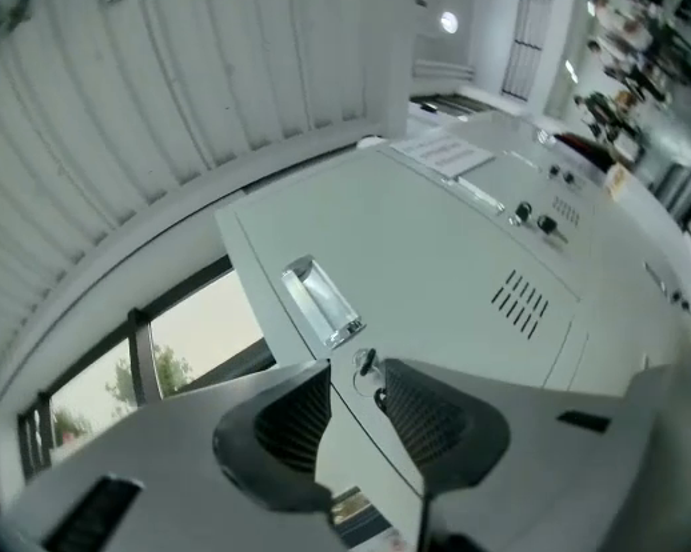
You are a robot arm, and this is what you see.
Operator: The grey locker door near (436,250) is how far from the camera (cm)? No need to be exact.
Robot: That's 23cm.
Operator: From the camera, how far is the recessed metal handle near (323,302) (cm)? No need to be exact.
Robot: 21cm.
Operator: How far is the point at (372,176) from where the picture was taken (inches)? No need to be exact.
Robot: Around 12in.
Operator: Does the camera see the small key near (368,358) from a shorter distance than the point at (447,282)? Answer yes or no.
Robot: Yes
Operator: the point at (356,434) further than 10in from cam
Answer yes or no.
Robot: No
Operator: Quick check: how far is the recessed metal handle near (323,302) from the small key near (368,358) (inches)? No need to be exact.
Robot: roughly 3in
